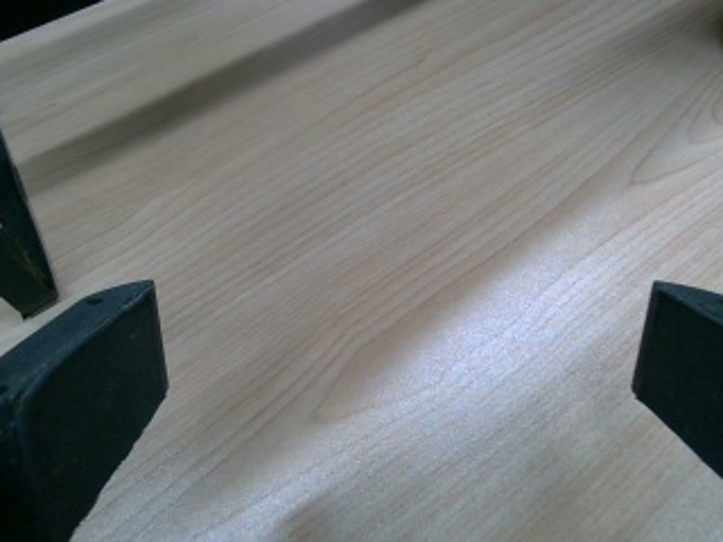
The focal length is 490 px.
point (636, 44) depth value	222 millimeters
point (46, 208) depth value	218 millimeters
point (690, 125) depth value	179 millimeters
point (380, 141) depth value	207 millimeters
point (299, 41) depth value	289 millimeters
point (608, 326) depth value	131 millimeters
